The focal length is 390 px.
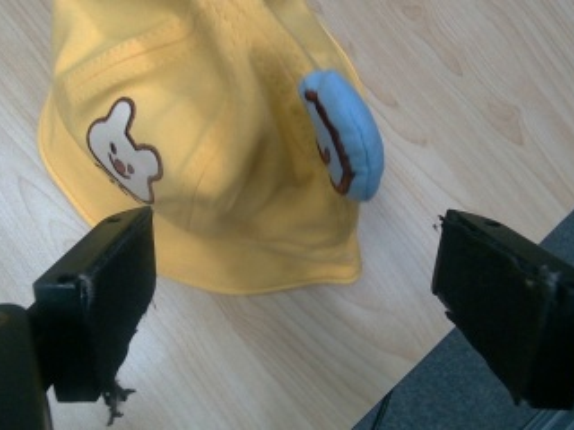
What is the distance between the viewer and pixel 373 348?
0.842 feet

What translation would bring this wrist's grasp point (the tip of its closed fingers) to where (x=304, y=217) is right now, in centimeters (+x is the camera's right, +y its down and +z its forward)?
(0.8, -0.5, 7.1)

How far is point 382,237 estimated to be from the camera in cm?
26.6

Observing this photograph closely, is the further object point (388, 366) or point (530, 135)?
point (530, 135)

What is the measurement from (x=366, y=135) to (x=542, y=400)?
0.070m

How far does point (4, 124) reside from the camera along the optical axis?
218 millimetres

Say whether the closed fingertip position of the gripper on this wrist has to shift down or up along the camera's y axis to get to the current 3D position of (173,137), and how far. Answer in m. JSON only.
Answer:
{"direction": "up", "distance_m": 0.036}

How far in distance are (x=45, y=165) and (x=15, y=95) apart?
0.047 m

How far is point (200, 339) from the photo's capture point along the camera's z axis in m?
0.232

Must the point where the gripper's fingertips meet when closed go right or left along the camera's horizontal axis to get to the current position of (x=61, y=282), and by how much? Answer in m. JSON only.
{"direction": "left", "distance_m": 0.037}

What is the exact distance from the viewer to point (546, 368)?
0.229ft

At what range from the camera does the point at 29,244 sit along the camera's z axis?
0.214m

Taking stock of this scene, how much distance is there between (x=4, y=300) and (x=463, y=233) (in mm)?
237

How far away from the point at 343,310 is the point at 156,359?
0.390 feet

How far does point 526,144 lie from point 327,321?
19.9cm

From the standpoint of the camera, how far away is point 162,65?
0.147 metres

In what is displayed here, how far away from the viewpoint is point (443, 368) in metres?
1.001

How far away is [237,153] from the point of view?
0.145m

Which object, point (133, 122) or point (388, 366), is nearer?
point (133, 122)

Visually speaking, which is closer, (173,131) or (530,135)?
(173,131)

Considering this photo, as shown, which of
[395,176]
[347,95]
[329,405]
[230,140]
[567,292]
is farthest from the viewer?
[395,176]

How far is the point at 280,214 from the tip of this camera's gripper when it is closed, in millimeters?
70

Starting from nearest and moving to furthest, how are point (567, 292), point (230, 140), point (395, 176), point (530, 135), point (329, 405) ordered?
point (567, 292)
point (230, 140)
point (329, 405)
point (395, 176)
point (530, 135)

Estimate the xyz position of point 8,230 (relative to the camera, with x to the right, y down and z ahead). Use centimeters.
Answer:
(-16.2, 0.9, 21.3)

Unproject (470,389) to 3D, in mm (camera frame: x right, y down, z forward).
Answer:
(458, 439, 1011)

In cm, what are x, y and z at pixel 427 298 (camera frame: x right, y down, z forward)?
(9.4, 5.6, 26.9)
